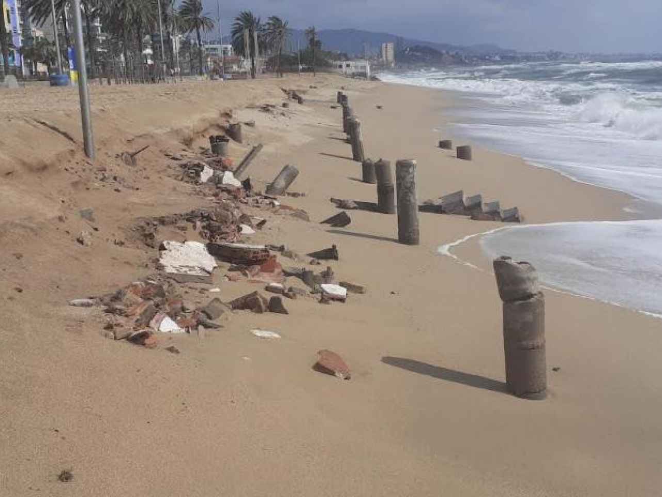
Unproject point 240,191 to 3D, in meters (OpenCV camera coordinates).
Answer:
(-1.44, -0.91, 12.12)

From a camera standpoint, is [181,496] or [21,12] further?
[21,12]

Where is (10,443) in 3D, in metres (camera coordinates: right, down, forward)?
(-1.54, 0.94, 3.61)

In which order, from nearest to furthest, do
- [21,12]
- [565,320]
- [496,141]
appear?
[565,320] → [496,141] → [21,12]

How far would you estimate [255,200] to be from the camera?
1199 cm

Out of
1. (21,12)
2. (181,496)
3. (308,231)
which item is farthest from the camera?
(21,12)

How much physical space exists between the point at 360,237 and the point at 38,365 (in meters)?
7.03

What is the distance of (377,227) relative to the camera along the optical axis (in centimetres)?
1200

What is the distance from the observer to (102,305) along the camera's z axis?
5.77 meters

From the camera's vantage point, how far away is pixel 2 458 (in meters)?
3.48

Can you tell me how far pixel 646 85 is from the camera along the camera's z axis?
187ft

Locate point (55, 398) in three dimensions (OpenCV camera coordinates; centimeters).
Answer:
(-150, 82, 410)

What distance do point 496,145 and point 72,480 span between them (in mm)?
22834

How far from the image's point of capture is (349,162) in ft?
63.0

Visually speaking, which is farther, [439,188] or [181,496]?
[439,188]

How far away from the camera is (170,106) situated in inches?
762

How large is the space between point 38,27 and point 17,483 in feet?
259

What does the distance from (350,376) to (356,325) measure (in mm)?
1293

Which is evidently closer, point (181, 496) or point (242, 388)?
point (181, 496)

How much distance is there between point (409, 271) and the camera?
368 inches

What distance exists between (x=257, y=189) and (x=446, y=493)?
9.69m

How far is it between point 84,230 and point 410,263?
4.06 metres

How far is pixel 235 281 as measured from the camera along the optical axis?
749cm
